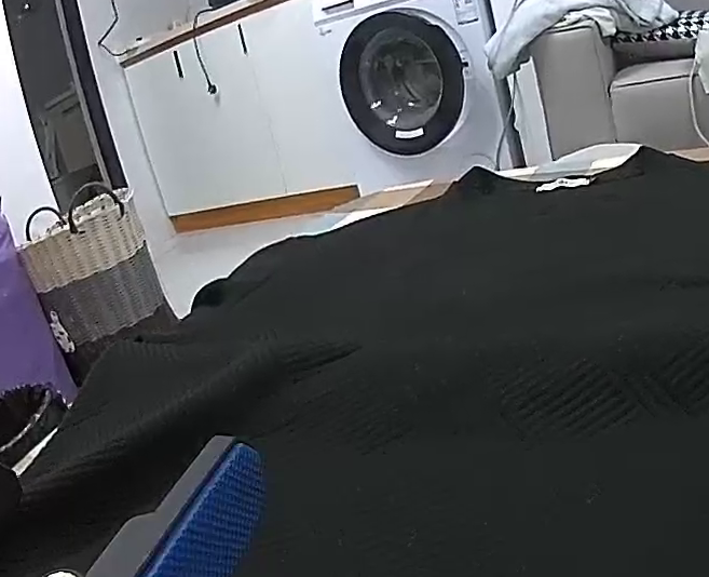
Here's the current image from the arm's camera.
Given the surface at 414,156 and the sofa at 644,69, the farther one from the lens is the surface at 414,156.
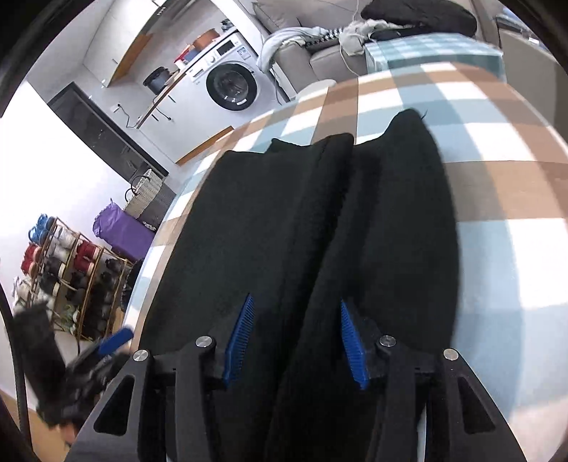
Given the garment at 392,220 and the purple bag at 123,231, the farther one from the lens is the purple bag.
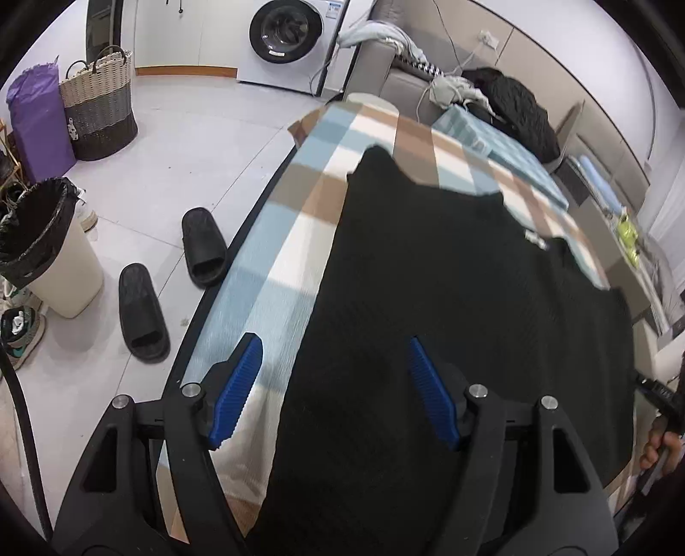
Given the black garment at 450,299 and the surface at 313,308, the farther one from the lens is the black garment at 450,299.
